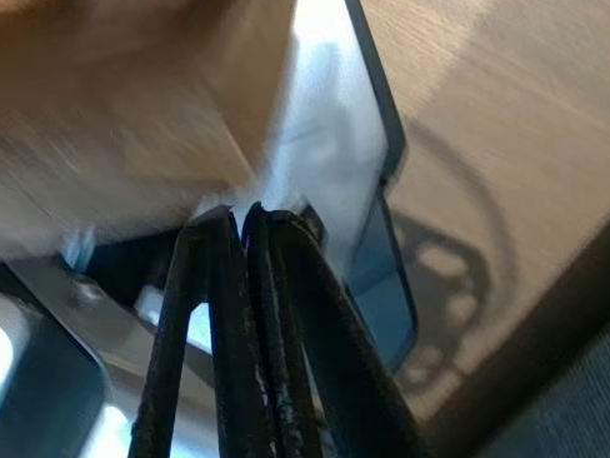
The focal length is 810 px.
What's farther from the viewpoint: the point at (x=588, y=114) or the point at (x=0, y=368)? Answer: The point at (x=588, y=114)
Depth check: which is nearer the camera, the point at (x=30, y=419) or the point at (x=341, y=61)? Answer: The point at (x=30, y=419)
Need depth of the point at (x=441, y=36) from the camera. (in mm) Roughly is fine. Answer: 709 mm
What's the z-distance of the point at (x=440, y=178) from the camera, in mm? Roughly is fine. Answer: 764 mm
Find the distance between the point at (x=528, y=413) and the camera. (in mm) Roughly is fine. Answer: 732 mm
